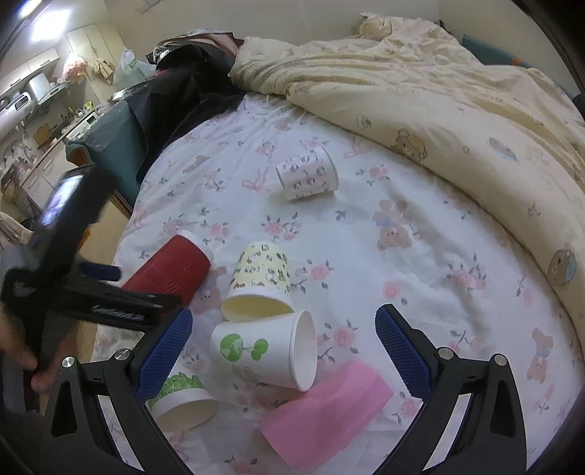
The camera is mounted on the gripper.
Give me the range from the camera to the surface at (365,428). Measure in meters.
0.140 meters.

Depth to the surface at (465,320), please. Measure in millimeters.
The depth is 164 millimeters.

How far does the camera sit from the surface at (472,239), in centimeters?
Around 19.8 centimeters.

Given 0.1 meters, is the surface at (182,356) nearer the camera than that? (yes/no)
no

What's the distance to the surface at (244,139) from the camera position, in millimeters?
It's about 436 millimeters away.

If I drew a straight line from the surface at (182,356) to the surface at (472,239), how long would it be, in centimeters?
Close to 36.9 centimeters.

